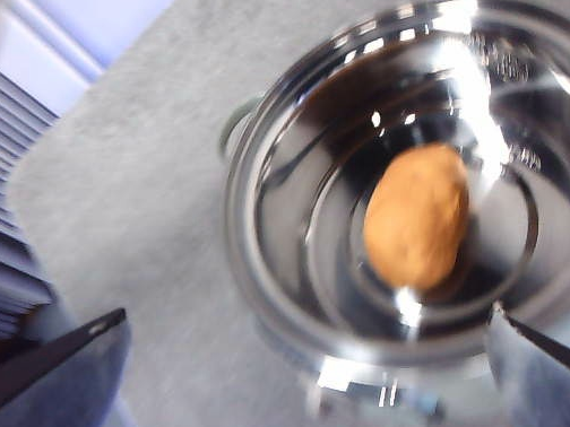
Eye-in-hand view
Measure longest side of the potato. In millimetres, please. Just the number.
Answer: 90
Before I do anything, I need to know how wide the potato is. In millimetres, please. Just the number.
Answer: 60
